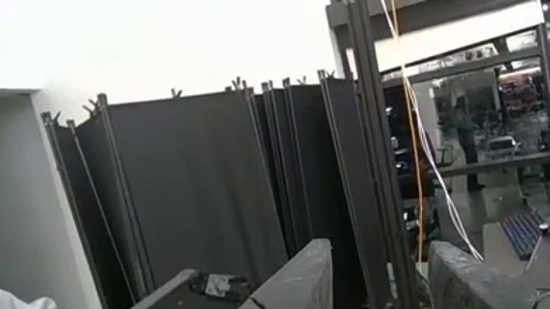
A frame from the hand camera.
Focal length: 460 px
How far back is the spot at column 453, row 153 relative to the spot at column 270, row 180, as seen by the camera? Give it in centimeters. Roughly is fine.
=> Something like 48 cm.
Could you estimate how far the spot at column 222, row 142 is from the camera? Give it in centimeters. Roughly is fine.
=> Looks like 272 cm.
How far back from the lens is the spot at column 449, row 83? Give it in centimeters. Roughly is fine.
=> Looks like 340 cm.
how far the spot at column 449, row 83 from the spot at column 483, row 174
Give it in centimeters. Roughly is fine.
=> Looks like 76 cm.
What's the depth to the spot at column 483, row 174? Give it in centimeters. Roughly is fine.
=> It's about 335 cm away.
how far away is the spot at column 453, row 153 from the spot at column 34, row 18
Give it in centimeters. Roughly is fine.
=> About 322 cm.
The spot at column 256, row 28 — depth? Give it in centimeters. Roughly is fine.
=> The spot at column 256, row 28 sits about 339 cm away.
